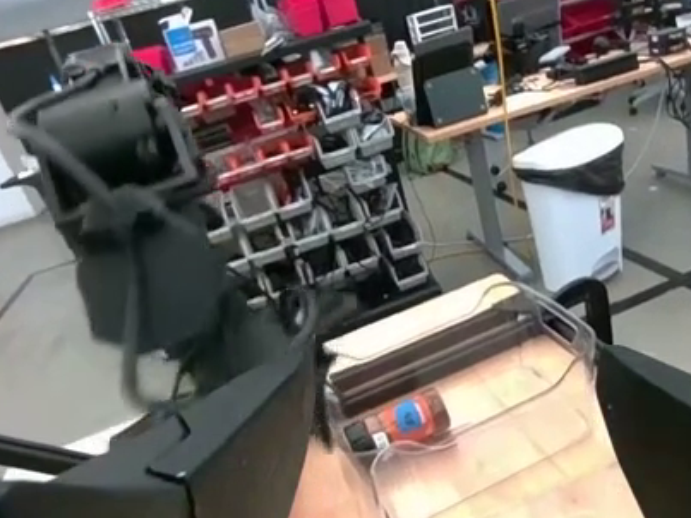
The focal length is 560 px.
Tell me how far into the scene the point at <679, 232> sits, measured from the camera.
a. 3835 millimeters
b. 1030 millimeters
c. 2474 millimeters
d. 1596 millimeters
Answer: c
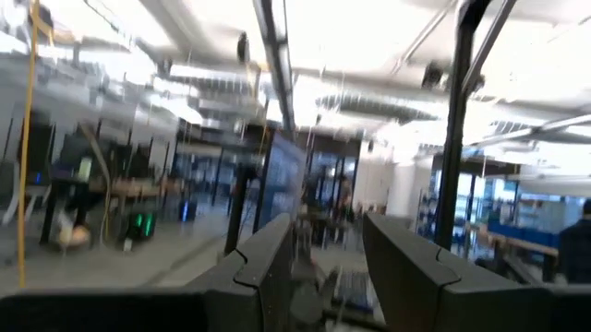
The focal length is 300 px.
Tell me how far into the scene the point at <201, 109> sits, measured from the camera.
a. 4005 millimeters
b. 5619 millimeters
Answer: b
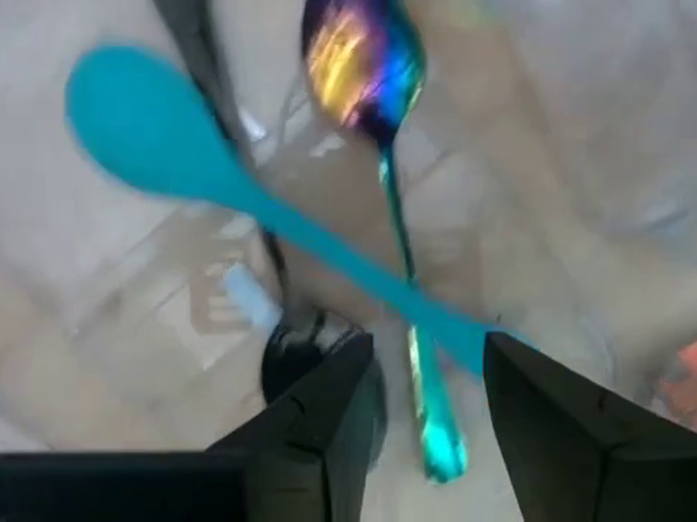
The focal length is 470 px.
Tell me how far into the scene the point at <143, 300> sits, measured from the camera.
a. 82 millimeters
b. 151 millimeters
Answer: b
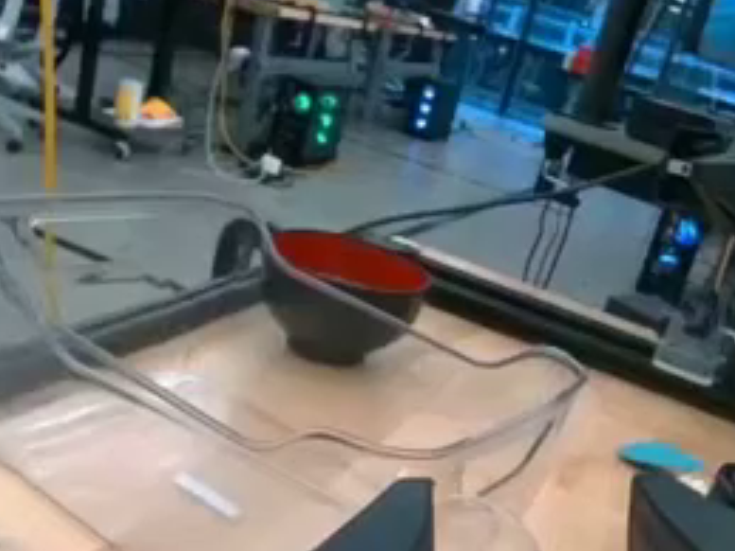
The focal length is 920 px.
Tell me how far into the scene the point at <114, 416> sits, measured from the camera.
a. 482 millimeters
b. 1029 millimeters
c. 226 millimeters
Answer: a
